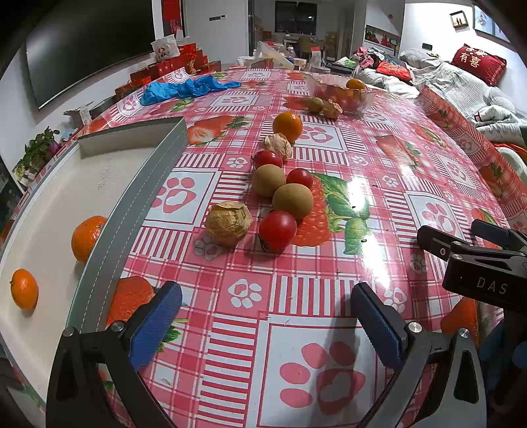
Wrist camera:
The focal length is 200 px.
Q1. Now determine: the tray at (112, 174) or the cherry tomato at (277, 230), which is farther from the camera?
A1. the tray

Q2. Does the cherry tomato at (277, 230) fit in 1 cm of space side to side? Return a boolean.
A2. false

